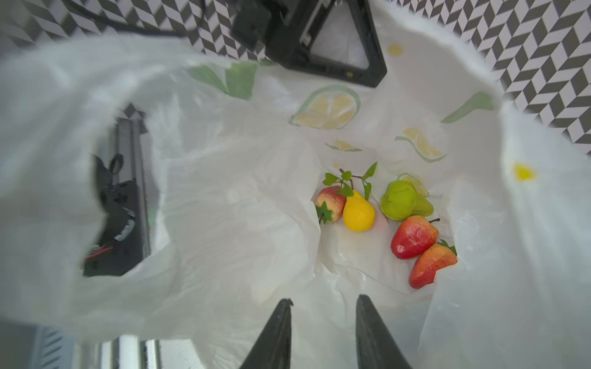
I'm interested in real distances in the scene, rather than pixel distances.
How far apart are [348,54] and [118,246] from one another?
0.395 meters

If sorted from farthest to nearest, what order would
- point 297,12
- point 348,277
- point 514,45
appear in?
1. point 514,45
2. point 348,277
3. point 297,12

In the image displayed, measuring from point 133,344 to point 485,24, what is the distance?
2.543 feet

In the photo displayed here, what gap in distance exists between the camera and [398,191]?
13.35 inches

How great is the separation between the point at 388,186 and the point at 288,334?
0.318 m

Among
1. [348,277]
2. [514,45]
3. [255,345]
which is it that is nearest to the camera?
[255,345]

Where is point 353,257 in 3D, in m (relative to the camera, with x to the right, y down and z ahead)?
(0.079, 0.109, 0.329)

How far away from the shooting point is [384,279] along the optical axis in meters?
0.316

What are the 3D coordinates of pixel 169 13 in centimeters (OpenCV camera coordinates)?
(-25.7, -30.8, 39.6)

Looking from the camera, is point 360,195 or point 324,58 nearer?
point 324,58

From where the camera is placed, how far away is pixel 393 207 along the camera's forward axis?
346mm

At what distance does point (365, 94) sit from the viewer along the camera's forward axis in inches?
6.69

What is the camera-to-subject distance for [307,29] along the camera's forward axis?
0.131 m

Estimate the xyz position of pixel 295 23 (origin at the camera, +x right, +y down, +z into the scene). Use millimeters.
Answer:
(-5, -92, 126)

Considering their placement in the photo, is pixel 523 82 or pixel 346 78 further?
pixel 523 82

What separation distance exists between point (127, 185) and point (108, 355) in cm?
23.8

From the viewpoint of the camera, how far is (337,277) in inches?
12.14

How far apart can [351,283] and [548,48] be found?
50.8cm

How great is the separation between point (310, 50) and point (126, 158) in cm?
44.8

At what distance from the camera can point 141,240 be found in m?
0.323

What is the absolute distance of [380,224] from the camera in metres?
0.366

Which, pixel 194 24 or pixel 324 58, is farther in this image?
pixel 194 24

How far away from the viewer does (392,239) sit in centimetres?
34.7
